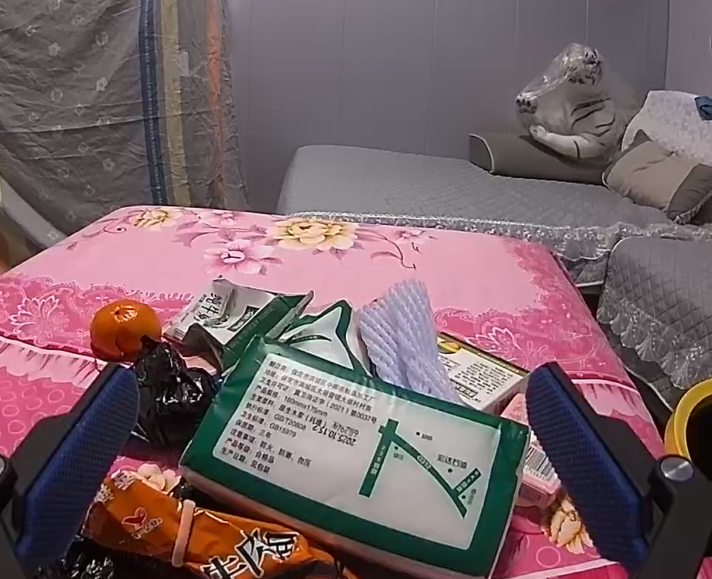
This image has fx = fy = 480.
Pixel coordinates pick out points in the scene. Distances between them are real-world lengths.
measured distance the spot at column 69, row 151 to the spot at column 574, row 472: 1.72 metres.
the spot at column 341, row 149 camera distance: 1.96 metres.
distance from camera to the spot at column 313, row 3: 1.75 metres.
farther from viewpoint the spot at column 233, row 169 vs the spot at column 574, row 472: The spot at column 233, row 169.
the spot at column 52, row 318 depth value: 0.43 metres.
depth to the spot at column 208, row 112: 1.44 metres.
